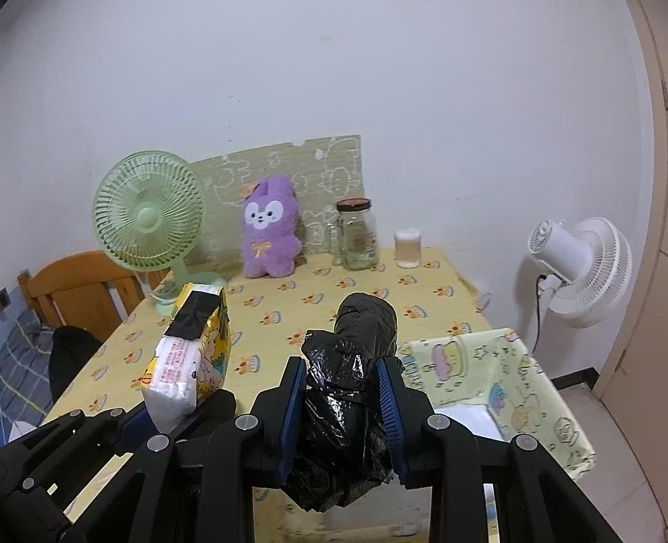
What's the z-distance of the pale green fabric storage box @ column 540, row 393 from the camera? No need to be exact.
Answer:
7 in
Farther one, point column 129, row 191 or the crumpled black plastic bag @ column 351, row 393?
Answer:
point column 129, row 191
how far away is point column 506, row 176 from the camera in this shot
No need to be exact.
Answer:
25 in
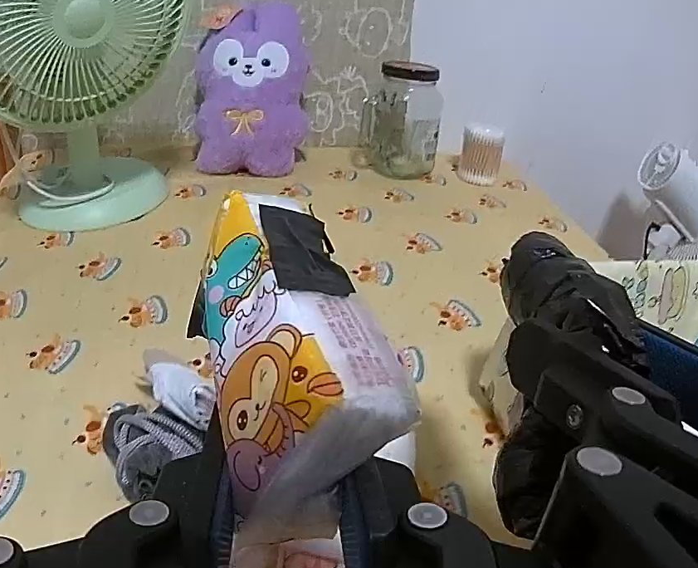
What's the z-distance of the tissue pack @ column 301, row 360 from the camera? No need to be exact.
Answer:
3 in
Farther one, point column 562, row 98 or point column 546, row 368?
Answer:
point column 562, row 98
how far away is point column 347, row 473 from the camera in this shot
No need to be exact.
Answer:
3 in
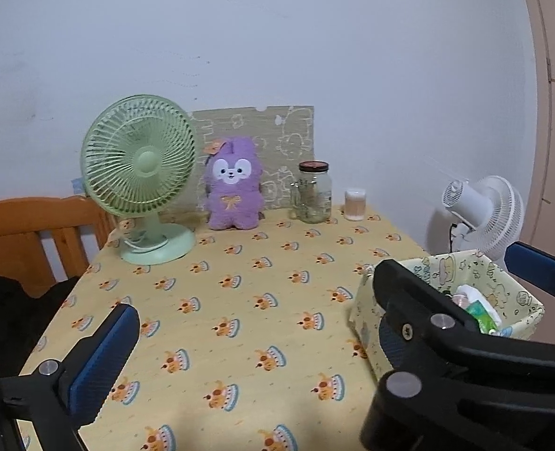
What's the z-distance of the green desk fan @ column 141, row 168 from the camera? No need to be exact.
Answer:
17 in
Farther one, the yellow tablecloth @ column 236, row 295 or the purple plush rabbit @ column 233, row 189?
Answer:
the purple plush rabbit
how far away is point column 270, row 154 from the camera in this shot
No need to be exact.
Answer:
29 in
